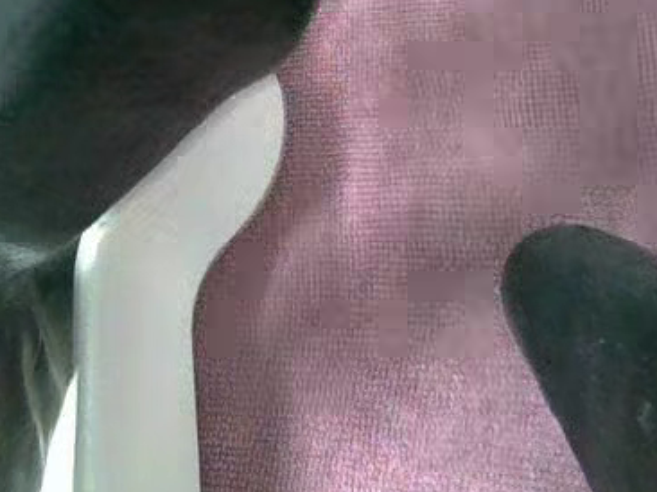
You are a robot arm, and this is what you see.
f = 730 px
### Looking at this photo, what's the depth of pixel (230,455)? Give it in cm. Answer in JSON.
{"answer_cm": 12.2}

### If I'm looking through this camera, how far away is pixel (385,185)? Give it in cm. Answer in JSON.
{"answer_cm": 12.9}

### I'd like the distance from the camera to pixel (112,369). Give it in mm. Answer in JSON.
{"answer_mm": 90}

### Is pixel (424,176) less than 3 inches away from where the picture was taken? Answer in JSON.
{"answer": false}

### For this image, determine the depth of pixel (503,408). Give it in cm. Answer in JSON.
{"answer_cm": 11.4}

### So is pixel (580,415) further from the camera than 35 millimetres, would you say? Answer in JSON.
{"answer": true}

